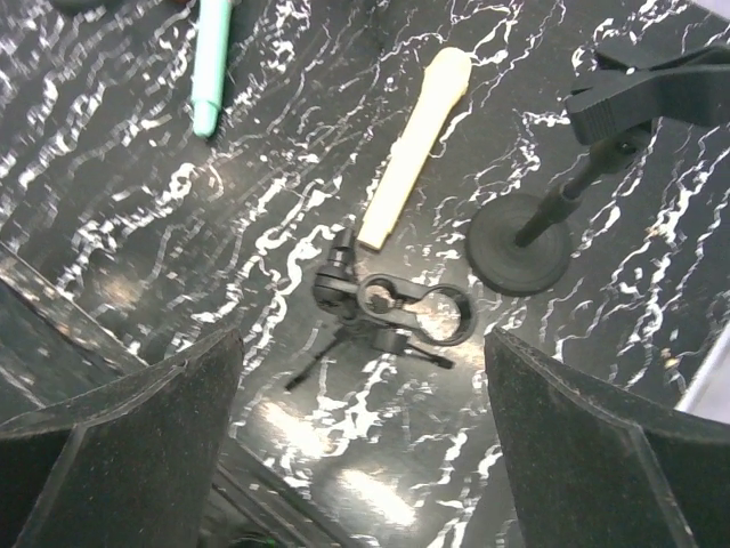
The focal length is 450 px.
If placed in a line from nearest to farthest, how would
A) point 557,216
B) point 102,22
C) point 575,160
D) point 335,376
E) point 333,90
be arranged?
point 557,216 → point 335,376 → point 575,160 → point 333,90 → point 102,22

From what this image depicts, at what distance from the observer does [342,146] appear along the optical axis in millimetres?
508

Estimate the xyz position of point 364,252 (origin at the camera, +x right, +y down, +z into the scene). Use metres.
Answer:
(-0.001, -0.028, 0.482)

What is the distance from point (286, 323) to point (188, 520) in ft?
1.209

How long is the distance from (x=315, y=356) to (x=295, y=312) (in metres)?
0.051

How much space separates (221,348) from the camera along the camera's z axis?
0.129 meters

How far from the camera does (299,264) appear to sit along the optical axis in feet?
1.587

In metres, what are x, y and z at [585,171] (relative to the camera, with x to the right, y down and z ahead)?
(0.145, -0.070, 0.293)

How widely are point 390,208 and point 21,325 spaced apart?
42.9cm

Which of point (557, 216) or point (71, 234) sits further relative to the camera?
point (71, 234)

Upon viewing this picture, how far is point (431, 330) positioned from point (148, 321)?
30.3 centimetres

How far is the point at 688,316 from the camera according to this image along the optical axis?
1.476ft

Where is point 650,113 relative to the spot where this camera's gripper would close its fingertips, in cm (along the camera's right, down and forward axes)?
(14.2, -10.1, 6.9)

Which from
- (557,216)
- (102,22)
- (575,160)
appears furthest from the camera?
(102,22)

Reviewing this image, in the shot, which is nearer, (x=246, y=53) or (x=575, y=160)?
(x=575, y=160)

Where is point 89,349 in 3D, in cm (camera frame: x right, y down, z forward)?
(-30.1, 7.8, 48.4)

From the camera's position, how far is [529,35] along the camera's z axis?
52.3 centimetres

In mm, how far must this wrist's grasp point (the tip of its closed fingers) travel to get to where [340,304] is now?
61

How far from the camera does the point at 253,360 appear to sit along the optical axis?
0.467 metres

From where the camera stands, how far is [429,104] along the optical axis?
473 millimetres

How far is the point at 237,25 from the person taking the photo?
1.798 feet

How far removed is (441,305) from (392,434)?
0.139 metres

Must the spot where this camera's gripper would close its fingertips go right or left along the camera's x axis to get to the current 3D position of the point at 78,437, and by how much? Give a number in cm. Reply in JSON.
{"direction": "left", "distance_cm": 4.1}

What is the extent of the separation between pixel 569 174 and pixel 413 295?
0.371 meters

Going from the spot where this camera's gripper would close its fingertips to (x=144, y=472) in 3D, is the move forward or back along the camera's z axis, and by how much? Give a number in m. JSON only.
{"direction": "back", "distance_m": 0.065}

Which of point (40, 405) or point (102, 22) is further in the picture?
point (102, 22)

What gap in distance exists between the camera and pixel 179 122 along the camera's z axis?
1.726ft
